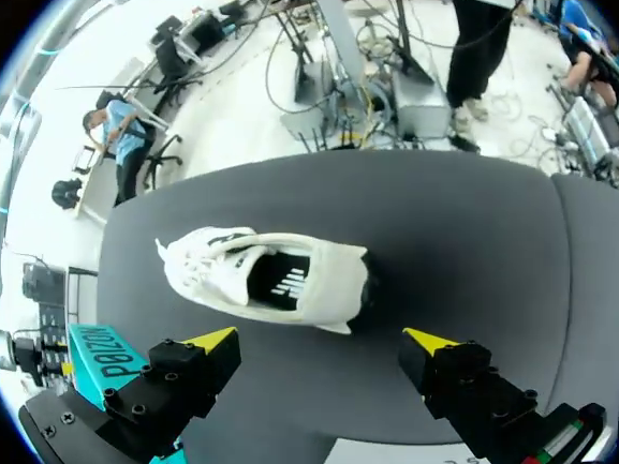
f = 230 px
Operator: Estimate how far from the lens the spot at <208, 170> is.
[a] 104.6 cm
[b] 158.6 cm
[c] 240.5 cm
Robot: b
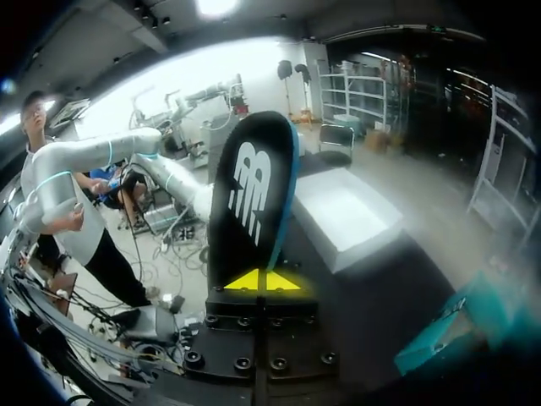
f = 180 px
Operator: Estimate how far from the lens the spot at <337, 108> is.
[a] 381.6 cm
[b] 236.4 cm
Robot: a
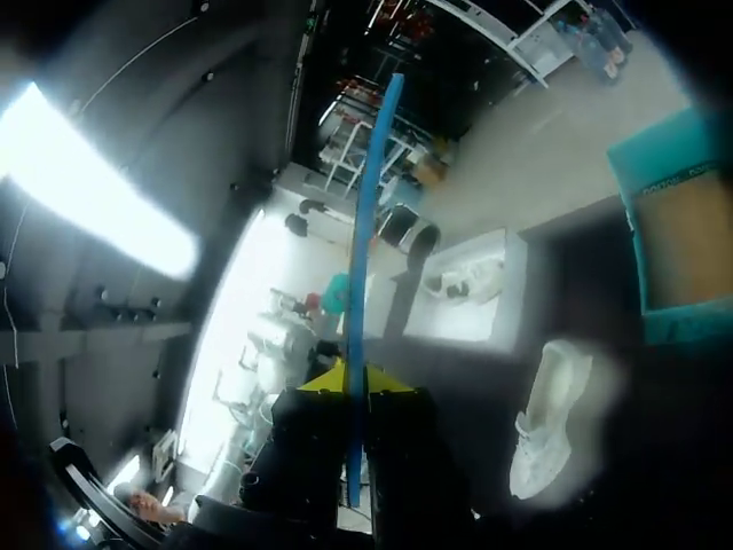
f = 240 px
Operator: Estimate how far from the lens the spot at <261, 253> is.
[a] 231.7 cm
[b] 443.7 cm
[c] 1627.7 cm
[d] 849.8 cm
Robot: b
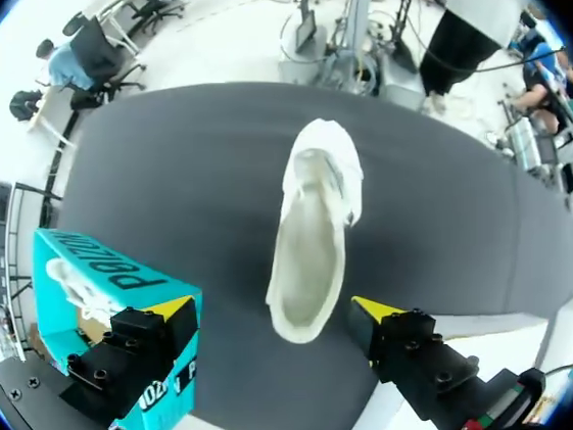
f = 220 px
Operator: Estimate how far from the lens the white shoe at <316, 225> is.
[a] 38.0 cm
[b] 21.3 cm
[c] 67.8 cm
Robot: b
